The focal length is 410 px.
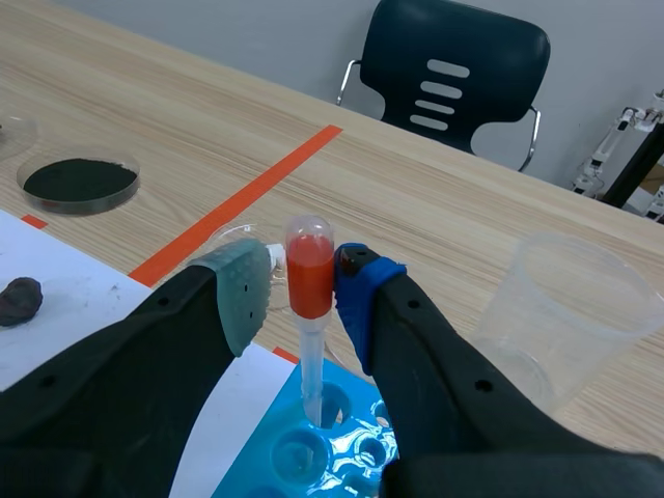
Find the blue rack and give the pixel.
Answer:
(342, 463)

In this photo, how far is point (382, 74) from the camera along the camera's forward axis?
1.058 m

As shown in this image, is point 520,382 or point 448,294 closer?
point 520,382

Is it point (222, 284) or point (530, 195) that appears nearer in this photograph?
point (222, 284)

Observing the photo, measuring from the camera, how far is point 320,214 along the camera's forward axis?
0.373 metres

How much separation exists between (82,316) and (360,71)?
986mm

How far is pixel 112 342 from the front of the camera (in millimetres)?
71

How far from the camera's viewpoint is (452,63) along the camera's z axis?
103.2 cm

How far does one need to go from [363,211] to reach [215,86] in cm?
29.9

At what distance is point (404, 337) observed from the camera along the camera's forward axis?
7.9 cm

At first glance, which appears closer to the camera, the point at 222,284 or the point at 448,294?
the point at 222,284

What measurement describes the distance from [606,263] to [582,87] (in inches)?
53.72

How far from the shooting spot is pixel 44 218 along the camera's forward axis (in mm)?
305

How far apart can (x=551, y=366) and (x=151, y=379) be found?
214 mm

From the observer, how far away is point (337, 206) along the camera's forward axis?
0.387 metres

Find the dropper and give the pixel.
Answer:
(310, 301)

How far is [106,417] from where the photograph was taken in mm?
65

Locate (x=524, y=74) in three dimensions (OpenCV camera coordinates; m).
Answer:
(0.453, -0.421, 0.979)

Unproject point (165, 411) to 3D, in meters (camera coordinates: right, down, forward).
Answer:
(-0.035, 0.033, 0.081)
